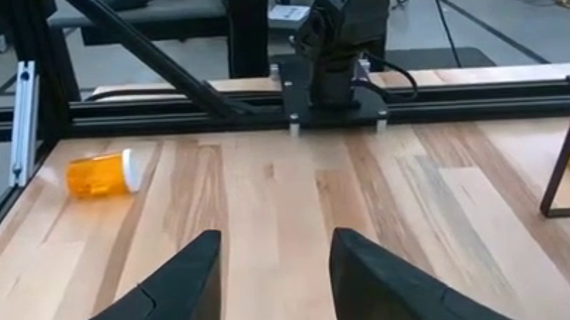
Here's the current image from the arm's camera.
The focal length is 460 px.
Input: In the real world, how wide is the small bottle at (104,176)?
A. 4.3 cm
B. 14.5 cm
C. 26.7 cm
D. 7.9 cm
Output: A
